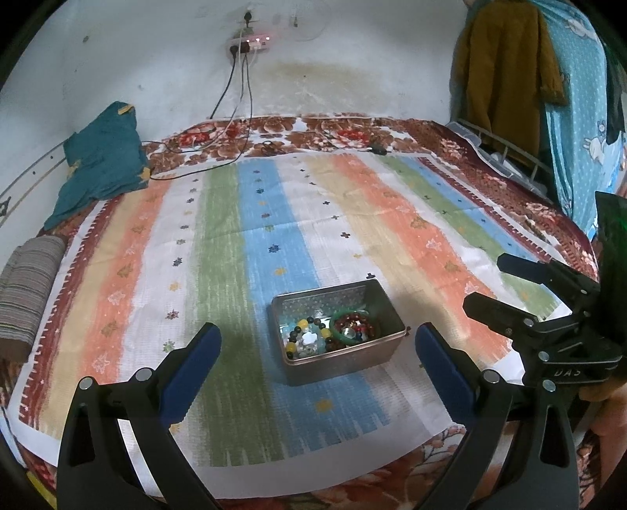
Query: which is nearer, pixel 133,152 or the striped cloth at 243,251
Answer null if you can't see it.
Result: The striped cloth at 243,251.
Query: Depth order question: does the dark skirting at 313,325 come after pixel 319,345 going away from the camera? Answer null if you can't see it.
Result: null
